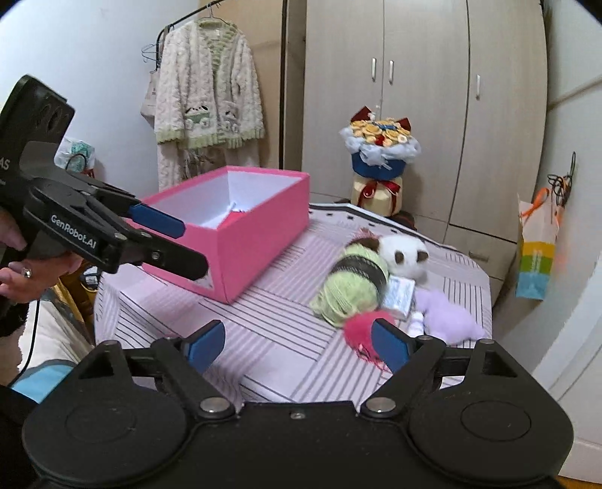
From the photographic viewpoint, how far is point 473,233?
102.0 cm

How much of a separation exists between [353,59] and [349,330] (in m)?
1.114

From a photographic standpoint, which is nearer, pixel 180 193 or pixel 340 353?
pixel 340 353

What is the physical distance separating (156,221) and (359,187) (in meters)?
0.867

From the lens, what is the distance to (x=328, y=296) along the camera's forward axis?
326 millimetres

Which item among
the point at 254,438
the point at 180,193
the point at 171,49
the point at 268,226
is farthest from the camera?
the point at 171,49

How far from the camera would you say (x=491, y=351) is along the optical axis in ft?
0.238

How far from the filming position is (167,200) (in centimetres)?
45.7

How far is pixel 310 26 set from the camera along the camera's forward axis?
914mm

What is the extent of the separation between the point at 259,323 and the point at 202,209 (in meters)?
0.320

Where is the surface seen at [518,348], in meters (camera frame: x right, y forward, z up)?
(0.711, 0.661, -0.279)

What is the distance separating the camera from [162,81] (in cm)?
90.8

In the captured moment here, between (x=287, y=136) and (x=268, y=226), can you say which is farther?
(x=287, y=136)

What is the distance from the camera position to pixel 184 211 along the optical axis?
0.507m

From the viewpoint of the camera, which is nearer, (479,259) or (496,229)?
(496,229)

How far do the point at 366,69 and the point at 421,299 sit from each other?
101.5cm

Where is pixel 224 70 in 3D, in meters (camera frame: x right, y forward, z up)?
(-0.338, 1.063, 0.896)

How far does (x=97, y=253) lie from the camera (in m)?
0.120

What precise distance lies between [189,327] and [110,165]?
1538 millimetres

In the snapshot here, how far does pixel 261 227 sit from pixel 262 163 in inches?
47.85

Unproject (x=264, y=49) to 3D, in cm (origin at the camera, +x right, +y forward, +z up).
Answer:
(-16.8, 114.9, 110.1)

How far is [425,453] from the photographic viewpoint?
1.49 inches

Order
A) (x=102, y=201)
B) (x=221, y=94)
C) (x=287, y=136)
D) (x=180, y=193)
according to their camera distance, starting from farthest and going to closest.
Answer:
(x=287, y=136), (x=221, y=94), (x=180, y=193), (x=102, y=201)
